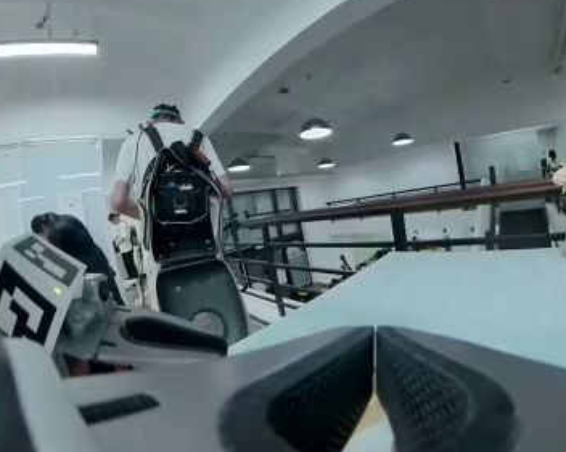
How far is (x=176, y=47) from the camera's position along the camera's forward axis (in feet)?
9.680

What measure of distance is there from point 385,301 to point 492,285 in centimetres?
28.5

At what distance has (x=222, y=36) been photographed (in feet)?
7.311

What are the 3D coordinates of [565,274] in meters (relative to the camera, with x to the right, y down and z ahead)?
(0.664, 0.144, 0.327)

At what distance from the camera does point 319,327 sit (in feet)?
1.807

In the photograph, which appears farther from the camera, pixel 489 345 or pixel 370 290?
pixel 370 290

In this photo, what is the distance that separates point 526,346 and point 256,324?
2.305 metres

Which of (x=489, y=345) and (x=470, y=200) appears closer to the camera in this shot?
(x=489, y=345)

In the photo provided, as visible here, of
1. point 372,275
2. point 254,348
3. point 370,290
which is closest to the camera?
point 254,348

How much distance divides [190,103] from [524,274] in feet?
12.200

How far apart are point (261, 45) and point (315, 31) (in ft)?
1.855

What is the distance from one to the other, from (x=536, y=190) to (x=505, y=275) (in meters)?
0.399

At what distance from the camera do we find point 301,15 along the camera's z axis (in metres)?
1.287

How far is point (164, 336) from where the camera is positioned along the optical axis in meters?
0.234

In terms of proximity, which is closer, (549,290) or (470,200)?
(549,290)

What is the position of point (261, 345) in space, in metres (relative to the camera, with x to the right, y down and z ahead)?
(-0.059, 0.263, 0.541)

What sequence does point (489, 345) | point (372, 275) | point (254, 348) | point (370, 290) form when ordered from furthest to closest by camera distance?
point (372, 275)
point (370, 290)
point (254, 348)
point (489, 345)

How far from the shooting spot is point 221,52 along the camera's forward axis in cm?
227.1

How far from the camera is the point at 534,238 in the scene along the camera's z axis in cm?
58.5

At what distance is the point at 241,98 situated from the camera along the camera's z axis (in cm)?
222.3

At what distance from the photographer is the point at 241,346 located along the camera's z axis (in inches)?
21.88

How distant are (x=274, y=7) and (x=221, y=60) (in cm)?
93.1

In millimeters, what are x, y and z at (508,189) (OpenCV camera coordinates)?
(812, -130, 626)
